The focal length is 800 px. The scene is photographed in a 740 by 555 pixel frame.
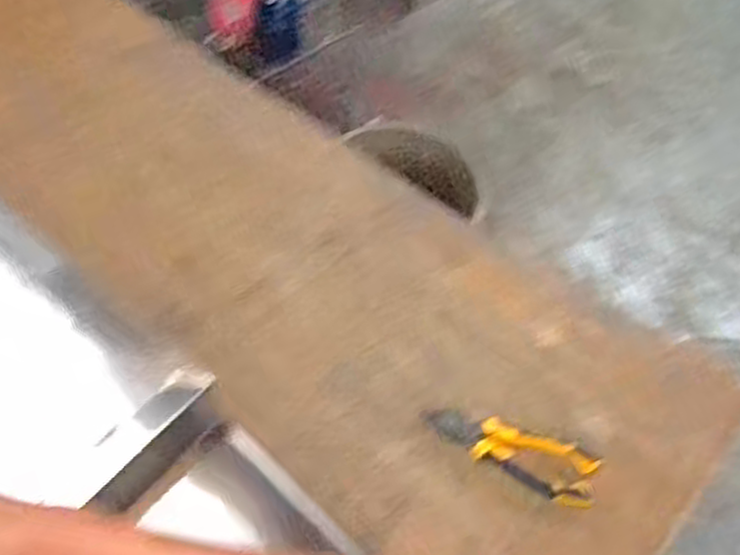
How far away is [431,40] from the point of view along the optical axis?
6.435 ft

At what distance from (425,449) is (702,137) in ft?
4.531

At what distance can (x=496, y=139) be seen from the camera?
1754 millimetres

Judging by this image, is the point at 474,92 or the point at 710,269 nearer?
the point at 710,269

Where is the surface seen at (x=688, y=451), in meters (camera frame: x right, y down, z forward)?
(0.281, 0.154, 0.712)

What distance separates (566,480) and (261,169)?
470 mm

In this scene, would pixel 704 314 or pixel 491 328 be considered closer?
pixel 491 328

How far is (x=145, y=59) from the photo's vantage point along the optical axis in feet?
3.056

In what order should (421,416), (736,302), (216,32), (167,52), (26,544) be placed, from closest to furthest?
(26,544) < (421,416) < (167,52) < (216,32) < (736,302)

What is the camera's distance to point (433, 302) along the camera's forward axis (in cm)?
81.1

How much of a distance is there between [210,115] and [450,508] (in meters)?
0.525

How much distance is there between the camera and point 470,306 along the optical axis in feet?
2.653

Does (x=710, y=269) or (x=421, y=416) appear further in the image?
(x=710, y=269)

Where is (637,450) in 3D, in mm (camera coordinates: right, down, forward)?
(236, 153, 712)

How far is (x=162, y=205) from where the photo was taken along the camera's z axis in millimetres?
895

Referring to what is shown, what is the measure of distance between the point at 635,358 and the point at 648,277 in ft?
3.292

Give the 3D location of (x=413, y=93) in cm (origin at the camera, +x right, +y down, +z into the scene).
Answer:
(11.0, -46.1, 201.0)

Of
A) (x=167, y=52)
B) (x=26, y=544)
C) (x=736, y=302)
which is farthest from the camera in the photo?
(x=736, y=302)

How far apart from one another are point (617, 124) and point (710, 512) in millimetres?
816

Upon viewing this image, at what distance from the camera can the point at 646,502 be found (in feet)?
2.250

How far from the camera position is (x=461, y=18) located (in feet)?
6.354

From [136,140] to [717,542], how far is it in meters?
1.193

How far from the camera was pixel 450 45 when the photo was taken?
77.69 inches
